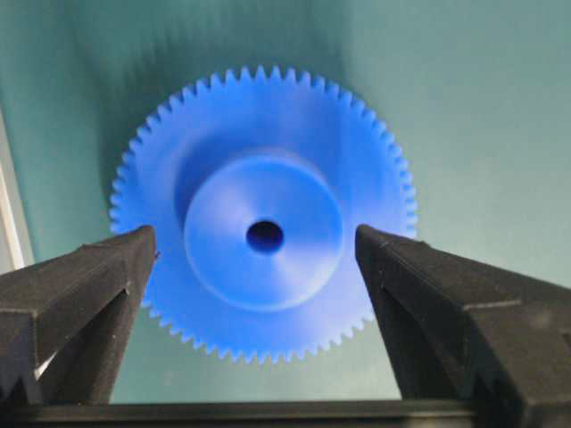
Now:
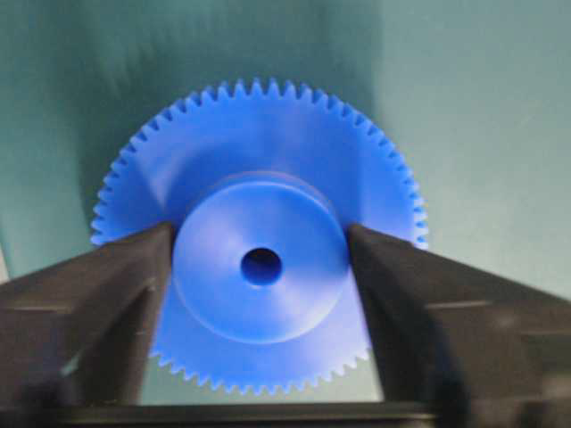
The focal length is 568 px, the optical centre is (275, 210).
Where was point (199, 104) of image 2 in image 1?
[208, 88]
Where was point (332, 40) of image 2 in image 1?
[326, 31]
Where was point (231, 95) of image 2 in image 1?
[238, 80]
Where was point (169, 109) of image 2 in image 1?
[182, 91]
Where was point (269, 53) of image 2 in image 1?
[271, 44]
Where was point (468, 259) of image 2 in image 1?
[455, 232]
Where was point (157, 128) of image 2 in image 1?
[171, 110]
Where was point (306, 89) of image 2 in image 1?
[305, 74]
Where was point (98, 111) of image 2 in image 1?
[117, 97]
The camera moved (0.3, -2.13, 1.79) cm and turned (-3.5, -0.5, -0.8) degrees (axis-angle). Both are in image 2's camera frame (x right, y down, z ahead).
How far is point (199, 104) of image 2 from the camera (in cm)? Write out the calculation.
Same point in image 1: (208, 88)
Lens distortion: small
Corrected for the turn = (208, 88) rotated by (3.5, 0.5, 0.8) degrees = (214, 50)
Shift in y = 50 - 104 = -54 px
Pixels from centre = 50 - 210 = -160 px
Depth = (focal length · move down - pixels from centre · move ahead) / shift = (568 · (-2.13) - (-160) · 1.79) / (-54) = (-1209.84 - (-286.4)) / (-54) = -923.44 / (-54) = 17.1 cm
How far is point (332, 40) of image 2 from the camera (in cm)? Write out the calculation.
Same point in image 1: (326, 31)
Lens distortion: small
Corrected for the turn = (326, 31) rotated by (3.5, 0.5, 0.8) degrees = (335, -7)
Shift in y = -7 - 40 = -47 px
Pixels from centre = -7 - 210 = -217 px
Depth = (focal length · move down - pixels from centre · move ahead) / shift = (568 · (-2.13) - (-217) · 1.79) / (-47) = (-1209.84 - (-388.43)) / (-47) = -821.41 / (-47) = 17.5 cm
